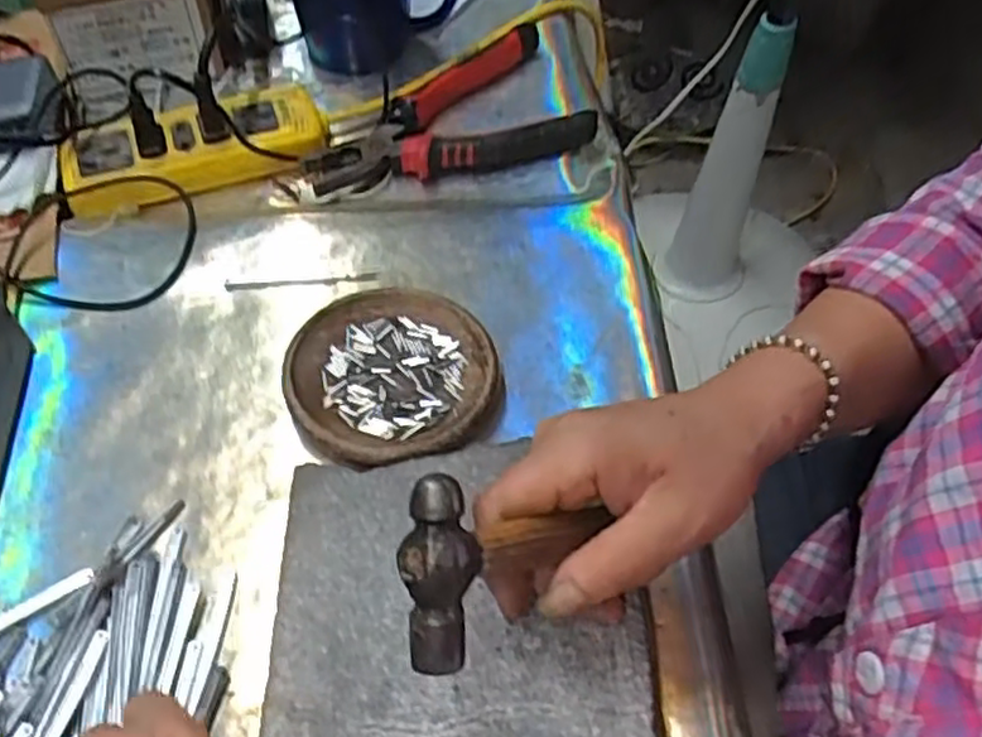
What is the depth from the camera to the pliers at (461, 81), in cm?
59.5
